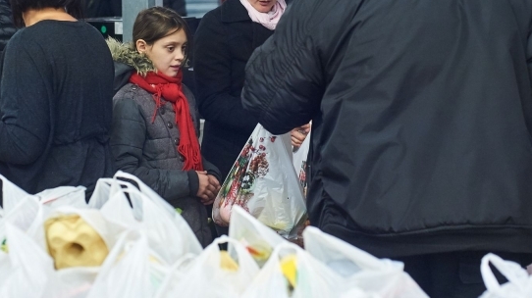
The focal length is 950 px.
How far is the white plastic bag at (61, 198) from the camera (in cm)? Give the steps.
Edge pixels: (35, 194), (85, 193)
Actual size ≈ 11.7 cm
Size in pixels = √((85 − 35)² + (194 − 193)²) = 50 px
Depth = focal length × actual size ÷ size in pixels = 950 × 11.7 ÷ 50 = 222.3 cm
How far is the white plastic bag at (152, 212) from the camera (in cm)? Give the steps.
Edge pixels: (98, 180), (199, 253)
Actual size ≈ 25.4 cm
Size in pixels = √((199 − 98)² + (253 − 180)²) = 125 px
Depth = focal length × actual size ÷ size in pixels = 950 × 25.4 ÷ 125 = 193.0 cm
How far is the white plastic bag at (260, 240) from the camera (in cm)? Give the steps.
Edge pixels: (232, 208), (276, 245)
Actual size ≈ 11.2 cm
Size in pixels = √((276 − 232)² + (245 − 208)²) = 57 px
Depth = focal length × actual size ÷ size in pixels = 950 × 11.2 ÷ 57 = 186.7 cm
